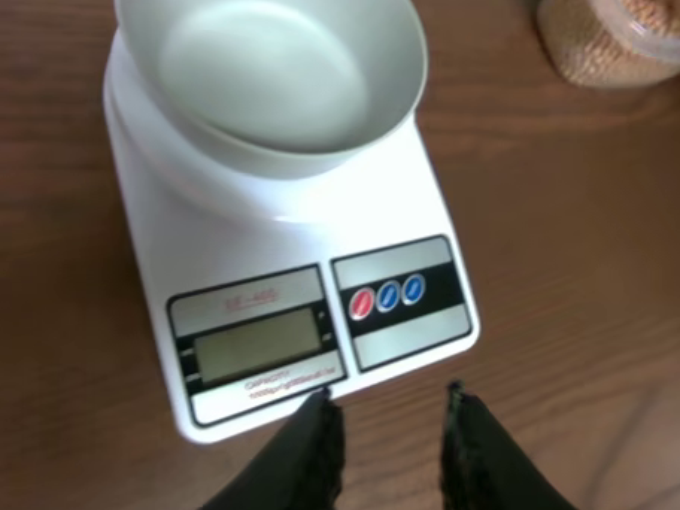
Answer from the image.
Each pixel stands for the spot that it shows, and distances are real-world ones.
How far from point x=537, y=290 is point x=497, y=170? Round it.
8 cm

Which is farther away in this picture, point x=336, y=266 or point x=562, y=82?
point x=562, y=82

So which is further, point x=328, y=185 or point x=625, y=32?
point x=625, y=32

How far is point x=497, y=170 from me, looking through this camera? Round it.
31 cm

